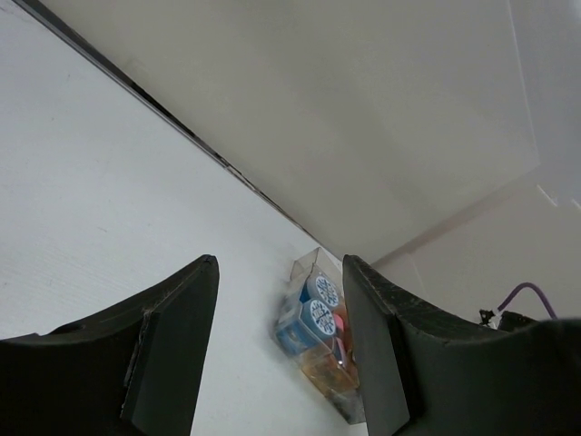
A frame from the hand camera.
Can you measure pixel column 124, row 210 to pixel column 23, row 157 in cm? No need to be exact. Use a full sentence.

From pixel column 124, row 210 to pixel column 23, row 157 it is 11 cm.

Can you measure pixel column 67, row 150 to pixel column 490, row 64 in cm? No need to be exact. Use a full sentence.

From pixel column 67, row 150 to pixel column 490, row 64 it is 71 cm.

Can you measure pixel column 352, row 381 to pixel column 319, row 173 in cm? No need to be exact. Use a full sentence.

From pixel column 352, row 381 to pixel column 319, row 173 it is 43 cm.

In terms of depth, which comes first from the camera: pixel column 23, row 157 or pixel column 490, row 64? Use a full sentence.

Out of pixel column 23, row 157 and pixel column 490, row 64, closest to the camera is pixel column 23, row 157.

Of pixel column 124, row 210 and pixel column 298, row 249, is the latter farther from the camera?

yes

how far away is pixel column 352, row 381 from the camera in this shot
In cm, please. No need to be exact. Use a full sentence.

From where the picture was taken, pixel column 352, row 381 is about 56 cm away.

